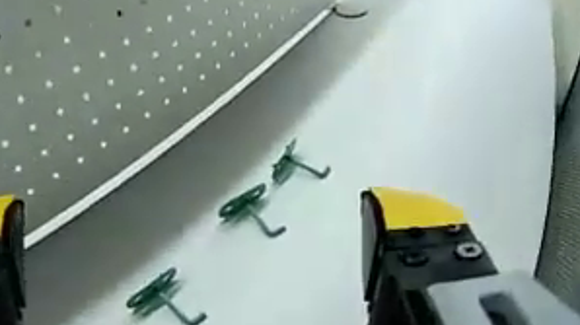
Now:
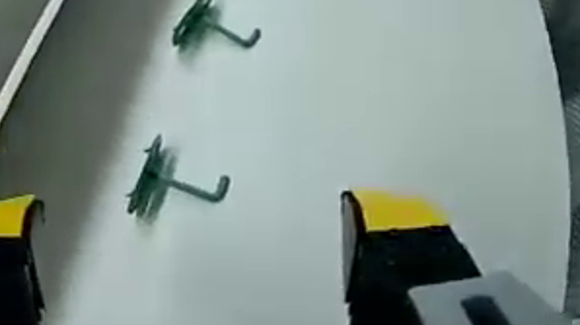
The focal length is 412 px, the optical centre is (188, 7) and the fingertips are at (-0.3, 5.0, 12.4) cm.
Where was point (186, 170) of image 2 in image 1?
[181, 299]
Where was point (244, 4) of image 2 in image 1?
[286, 205]
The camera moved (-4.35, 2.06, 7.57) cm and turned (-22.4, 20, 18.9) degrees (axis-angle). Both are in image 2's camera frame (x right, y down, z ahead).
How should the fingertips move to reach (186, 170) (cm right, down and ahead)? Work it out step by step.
Same point in image 1: (181, 299)
Lens distortion: too large to triangulate
Depth: about 20.4 cm
Right of the camera: about -0.1 cm
Down from the camera: about 8.5 cm
From the fingertips = (right, down, depth) - fingertips = (-0.1, 8.5, 20.4) - (-0.3, 5.0, 12.4) = (0.2, 3.5, 8.0) cm
Would closing now pinch that exact spot? no
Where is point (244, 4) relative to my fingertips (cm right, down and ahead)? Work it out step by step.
Same point in image 1: (286, 205)
Lens distortion: too large to triangulate
Depth: about 26.6 cm
Right of the camera = (x - centre x) * depth / focal length = (244 - 188) * 26.6 / 412 = 3.6 cm
Down from the camera = (y - centre y) * depth / focal length = (4 - 7) * 26.6 / 412 = -0.2 cm
From the fingertips = (right, down, depth) - fingertips = (3.6, -0.2, 26.6) - (-0.3, 5.0, 12.4) = (3.9, -5.2, 14.2) cm
Would closing now pinch that exact spot? no
